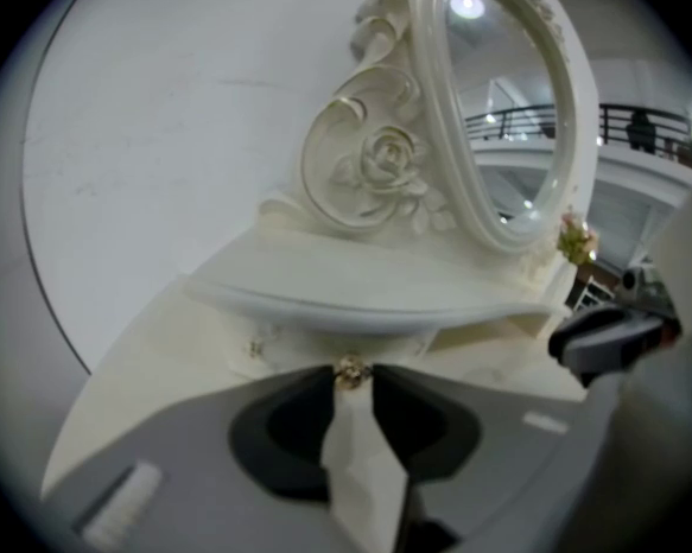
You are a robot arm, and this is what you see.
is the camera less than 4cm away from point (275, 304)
No.

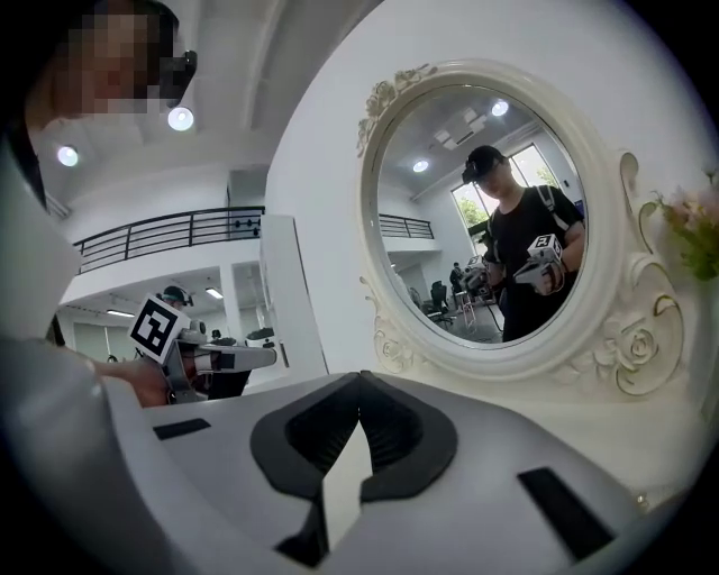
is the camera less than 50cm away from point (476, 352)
Yes.

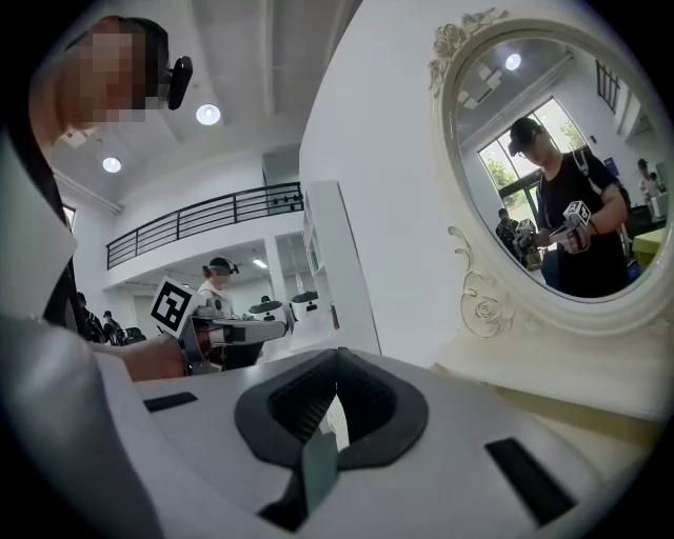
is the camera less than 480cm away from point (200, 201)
Yes.

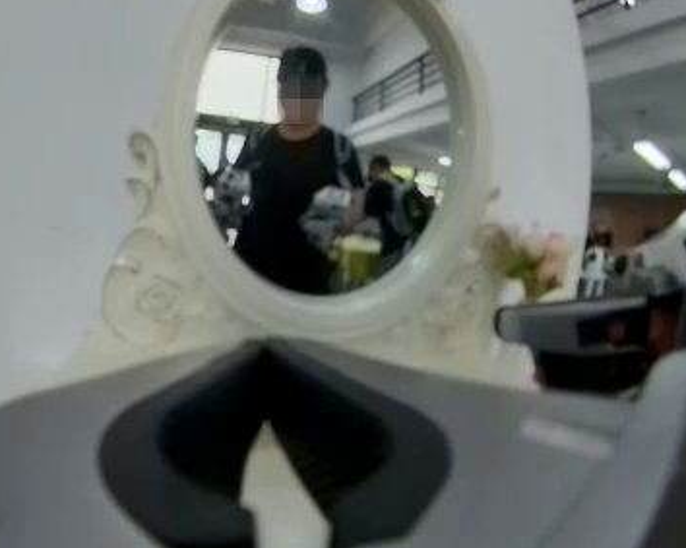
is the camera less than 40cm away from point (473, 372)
No.

